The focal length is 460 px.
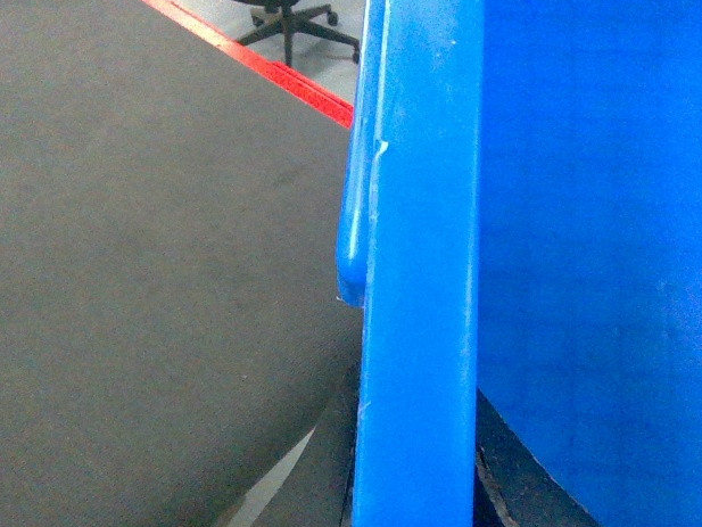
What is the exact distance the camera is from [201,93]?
1.954 feet

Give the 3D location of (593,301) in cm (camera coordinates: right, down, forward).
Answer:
(11.2, 1.7, 21.0)

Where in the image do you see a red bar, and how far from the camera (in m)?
(289, 77), 0.625 m

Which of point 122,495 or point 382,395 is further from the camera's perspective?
point 122,495

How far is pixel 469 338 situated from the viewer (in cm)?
6.2

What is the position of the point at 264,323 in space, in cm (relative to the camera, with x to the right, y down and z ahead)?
(-7.2, 5.1, 38.5)

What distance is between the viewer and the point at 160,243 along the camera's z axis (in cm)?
43.6

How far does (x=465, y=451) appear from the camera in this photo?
6.2 centimetres

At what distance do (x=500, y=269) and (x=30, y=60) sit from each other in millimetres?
663

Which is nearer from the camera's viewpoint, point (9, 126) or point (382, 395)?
point (382, 395)

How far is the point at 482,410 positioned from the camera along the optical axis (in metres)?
0.081

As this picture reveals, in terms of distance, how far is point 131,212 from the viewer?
461 millimetres

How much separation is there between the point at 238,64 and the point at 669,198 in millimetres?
570

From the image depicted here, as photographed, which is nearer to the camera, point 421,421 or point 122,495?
point 421,421

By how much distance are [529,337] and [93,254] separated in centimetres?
38.5

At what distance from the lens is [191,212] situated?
1.531 feet

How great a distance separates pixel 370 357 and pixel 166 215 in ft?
1.456

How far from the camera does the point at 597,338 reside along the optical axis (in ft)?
0.677
